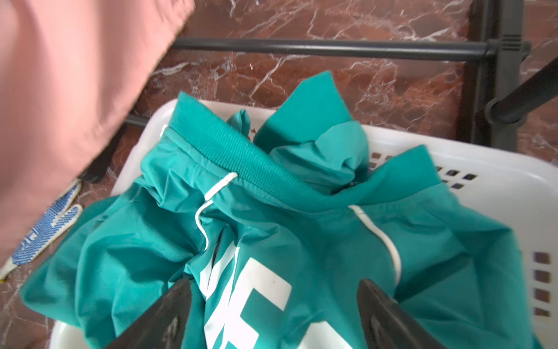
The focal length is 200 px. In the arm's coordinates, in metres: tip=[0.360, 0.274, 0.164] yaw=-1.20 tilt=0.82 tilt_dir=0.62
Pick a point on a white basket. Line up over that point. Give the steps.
White basket: at (481, 176)
Going straight down, the gripper lands at: (286, 277)
Offset right in the image: about 0.134 m
Offset up in the image: about 0.061 m
Image right, in the arm's axes = (cos(yaw), sin(yaw)) = (cos(-1.20), sin(-1.20)) = (0.362, -0.932)
Image up, in the arm's axes = (-sin(yaw), cos(yaw)) = (0.932, 0.362)
Move = offset right * image right + offset up * image up = 0.134 * (0.362, -0.932) + 0.061 * (0.932, 0.362) = (0.105, -0.103) m
Target = tip + move = (0.360, 0.274) + (0.105, -0.103) = (0.465, 0.171) m
Length of the move = sqrt(0.105^2 + (-0.103)^2) = 0.147 m
Lined up already (within 0.02 m)? 0.147 >= 0.02, so no
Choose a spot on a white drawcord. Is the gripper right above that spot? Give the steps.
White drawcord: at (357, 210)
Going straight down, the gripper lands at: (286, 277)
Offset right in the image: about 0.049 m
Offset up in the image: about 0.041 m
Image right, in the arm's axes = (cos(yaw), sin(yaw)) = (cos(-1.20), sin(-1.20)) = (0.362, -0.932)
Image up, in the arm's axes = (-sin(yaw), cos(yaw)) = (0.932, 0.362)
Move = offset right * image right + offset up * image up = 0.049 * (0.362, -0.932) + 0.041 * (0.932, 0.362) = (0.056, -0.031) m
Target = tip + move = (0.360, 0.274) + (0.056, -0.031) = (0.416, 0.243) m
Length of the move = sqrt(0.056^2 + (-0.031)^2) = 0.064 m
Lined up (within 0.02 m)? 0.064 >= 0.02, so no
